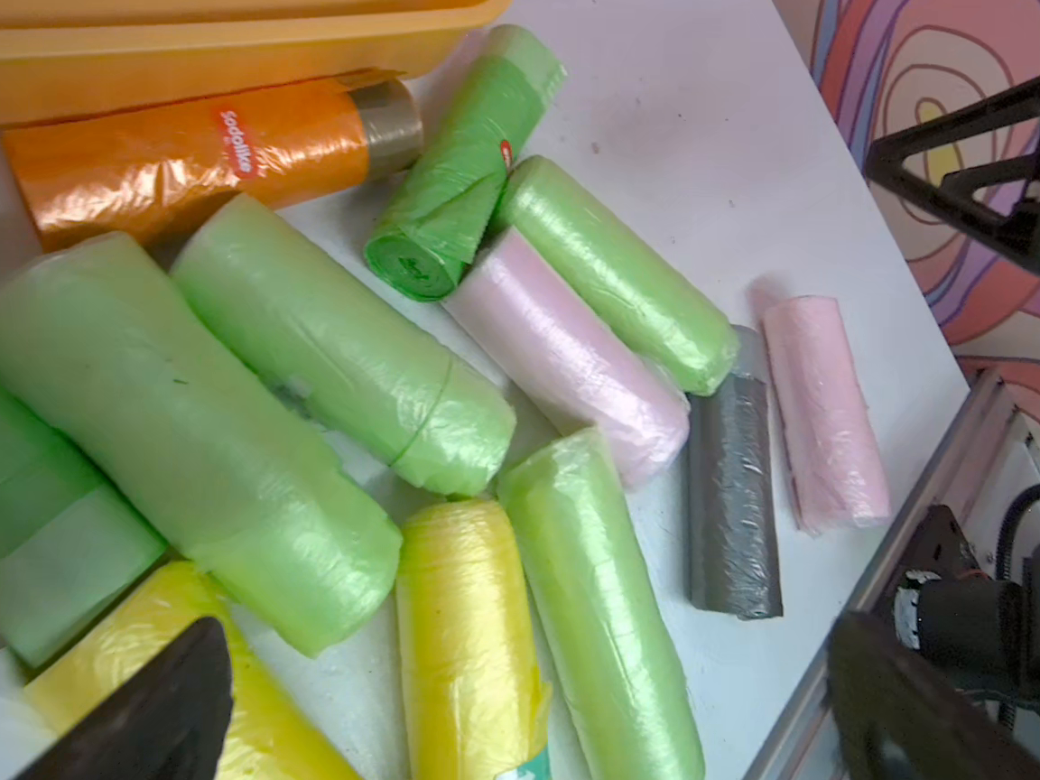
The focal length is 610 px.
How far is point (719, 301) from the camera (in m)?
0.410
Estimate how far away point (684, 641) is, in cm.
31.9
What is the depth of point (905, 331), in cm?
53.1
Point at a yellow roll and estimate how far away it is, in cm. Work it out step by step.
Location: (468, 652)
Endpoints: (403, 691), (541, 677)
Size in the image = sqrt((541 - 403)^2 + (691 - 677)^2) = 139 px
True size: about 5.0 cm
Depth = focal length * true size / size in the image = 610 * 5.0 / 139 = 21.9 cm
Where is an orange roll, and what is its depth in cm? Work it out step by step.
Location: (143, 171)
Endpoints: (23, 195), (422, 131)
Size in the image = sqrt((422 - 23)^2 + (195 - 131)^2) = 404 px
True size: about 14.4 cm
Depth = focal length * true size / size in the image = 610 * 14.4 / 404 = 21.7 cm
